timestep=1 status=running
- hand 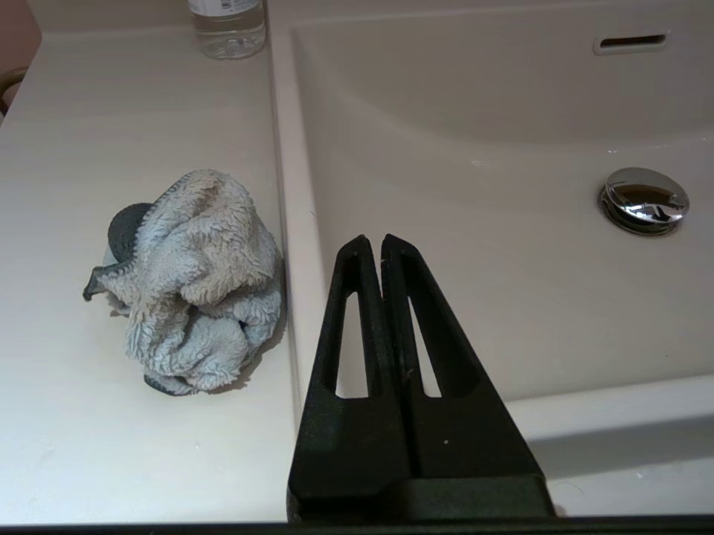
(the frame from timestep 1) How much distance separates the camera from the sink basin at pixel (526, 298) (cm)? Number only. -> 31.5
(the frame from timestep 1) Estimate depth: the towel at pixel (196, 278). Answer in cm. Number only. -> 20.6
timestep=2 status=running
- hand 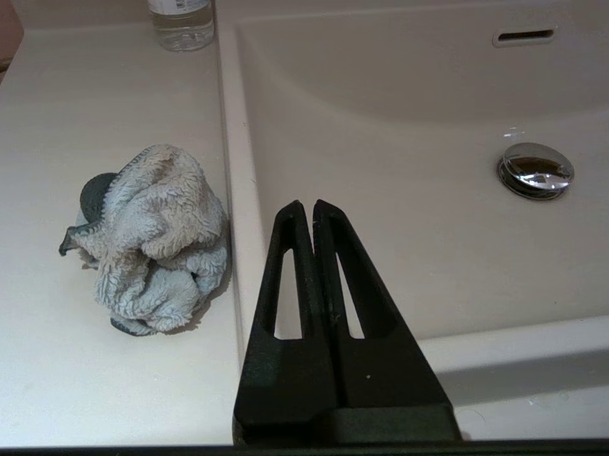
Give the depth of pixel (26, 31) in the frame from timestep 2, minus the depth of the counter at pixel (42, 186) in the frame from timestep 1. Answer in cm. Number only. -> 16.4
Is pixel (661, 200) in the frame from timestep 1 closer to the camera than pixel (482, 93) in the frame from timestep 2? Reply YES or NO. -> YES
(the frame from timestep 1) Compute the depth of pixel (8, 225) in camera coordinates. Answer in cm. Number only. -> 32.5
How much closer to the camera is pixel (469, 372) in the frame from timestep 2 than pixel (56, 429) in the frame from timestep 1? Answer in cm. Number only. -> 4.6
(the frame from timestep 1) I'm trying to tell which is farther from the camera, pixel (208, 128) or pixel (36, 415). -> pixel (208, 128)
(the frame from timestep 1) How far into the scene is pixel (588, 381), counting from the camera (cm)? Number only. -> 27.5
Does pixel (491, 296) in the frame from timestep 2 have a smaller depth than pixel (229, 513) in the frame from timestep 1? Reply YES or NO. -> NO
